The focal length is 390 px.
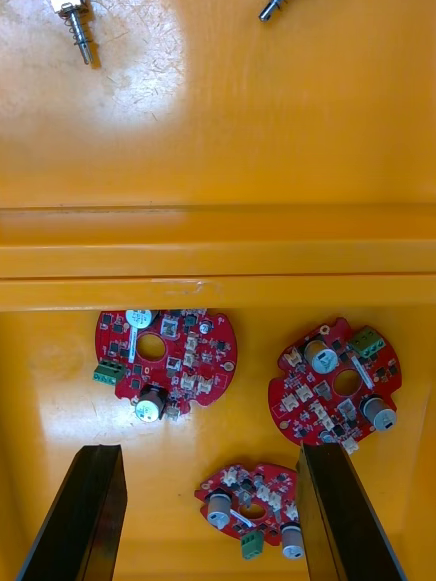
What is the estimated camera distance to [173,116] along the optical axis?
0.206 meters

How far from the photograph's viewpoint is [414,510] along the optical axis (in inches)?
11.94

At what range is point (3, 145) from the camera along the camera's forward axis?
0.688 feet

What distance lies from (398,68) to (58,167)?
0.624ft

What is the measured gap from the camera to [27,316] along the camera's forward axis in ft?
0.815

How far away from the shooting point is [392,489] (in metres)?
0.306

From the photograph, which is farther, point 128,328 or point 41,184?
point 128,328

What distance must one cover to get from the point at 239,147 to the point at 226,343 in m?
0.114

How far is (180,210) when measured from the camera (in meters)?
0.218

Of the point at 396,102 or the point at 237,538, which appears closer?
the point at 396,102

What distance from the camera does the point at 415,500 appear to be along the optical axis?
30.2 centimetres

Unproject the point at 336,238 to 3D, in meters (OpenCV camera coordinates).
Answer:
(0.051, -0.023, 0.170)

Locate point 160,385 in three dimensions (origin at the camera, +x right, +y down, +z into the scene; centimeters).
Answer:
(-3.7, 6.1, 25.6)

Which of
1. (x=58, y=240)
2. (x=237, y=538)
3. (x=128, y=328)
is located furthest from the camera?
(x=237, y=538)

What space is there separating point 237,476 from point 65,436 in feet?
0.410

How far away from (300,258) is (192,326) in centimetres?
9.2

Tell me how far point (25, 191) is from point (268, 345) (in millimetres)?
173

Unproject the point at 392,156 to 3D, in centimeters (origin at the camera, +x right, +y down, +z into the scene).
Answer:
(9.7, -7.5, 21.5)

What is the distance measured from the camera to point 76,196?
0.221 m

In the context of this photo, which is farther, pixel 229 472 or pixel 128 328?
pixel 229 472

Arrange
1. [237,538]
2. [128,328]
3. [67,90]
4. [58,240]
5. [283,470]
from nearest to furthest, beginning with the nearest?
1. [58,240]
2. [67,90]
3. [128,328]
4. [283,470]
5. [237,538]

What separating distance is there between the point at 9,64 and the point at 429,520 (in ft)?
1.288

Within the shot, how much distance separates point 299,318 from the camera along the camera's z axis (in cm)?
25.0
